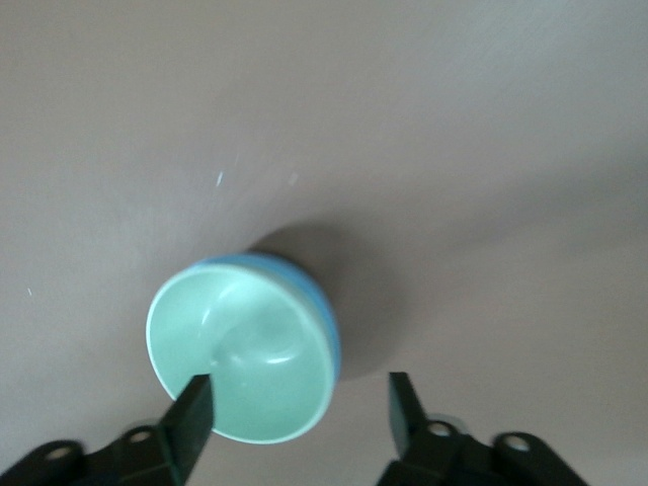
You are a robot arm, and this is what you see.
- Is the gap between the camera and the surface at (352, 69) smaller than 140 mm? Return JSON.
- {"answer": false}
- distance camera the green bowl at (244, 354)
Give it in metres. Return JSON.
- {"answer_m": 0.288}
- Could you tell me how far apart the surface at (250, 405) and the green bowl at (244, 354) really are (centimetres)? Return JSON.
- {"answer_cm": 3.7}
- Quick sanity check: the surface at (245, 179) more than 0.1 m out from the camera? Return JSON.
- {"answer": true}
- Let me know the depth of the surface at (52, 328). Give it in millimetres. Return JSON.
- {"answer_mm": 369}
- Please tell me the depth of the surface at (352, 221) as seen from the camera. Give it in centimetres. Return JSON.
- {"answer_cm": 28.2}
